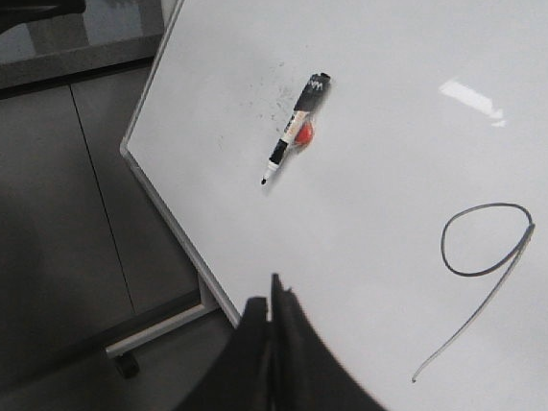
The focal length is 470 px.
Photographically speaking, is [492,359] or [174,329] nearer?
[492,359]

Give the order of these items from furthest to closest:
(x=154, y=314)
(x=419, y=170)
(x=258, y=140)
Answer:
(x=154, y=314)
(x=258, y=140)
(x=419, y=170)

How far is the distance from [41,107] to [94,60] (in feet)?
0.404

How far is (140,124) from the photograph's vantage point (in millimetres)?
848

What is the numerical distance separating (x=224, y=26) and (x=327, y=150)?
0.274m

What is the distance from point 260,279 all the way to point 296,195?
0.113m

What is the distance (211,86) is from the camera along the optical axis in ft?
2.220

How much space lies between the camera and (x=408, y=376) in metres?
0.416

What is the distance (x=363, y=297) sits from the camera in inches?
18.13

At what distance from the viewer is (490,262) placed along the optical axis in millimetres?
376

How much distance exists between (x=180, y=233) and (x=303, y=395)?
644 mm

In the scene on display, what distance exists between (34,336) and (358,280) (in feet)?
3.142

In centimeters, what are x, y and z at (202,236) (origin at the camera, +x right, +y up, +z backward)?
(-10.1, -4.4, -66.8)

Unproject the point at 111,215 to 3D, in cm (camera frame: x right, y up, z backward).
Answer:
(-35.4, -2.2, -102.9)

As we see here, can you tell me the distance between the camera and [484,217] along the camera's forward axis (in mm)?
384

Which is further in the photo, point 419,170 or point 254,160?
point 254,160

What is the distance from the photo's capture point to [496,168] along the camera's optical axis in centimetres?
37.9

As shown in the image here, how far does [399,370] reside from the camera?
16.65 inches

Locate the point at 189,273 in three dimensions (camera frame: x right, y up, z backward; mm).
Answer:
(-227, -182, -1267)

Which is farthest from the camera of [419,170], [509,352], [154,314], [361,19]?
[154,314]

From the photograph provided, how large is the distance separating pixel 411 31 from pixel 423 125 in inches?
3.60

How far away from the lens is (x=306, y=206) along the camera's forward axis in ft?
1.727

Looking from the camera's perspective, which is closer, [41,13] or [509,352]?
[41,13]
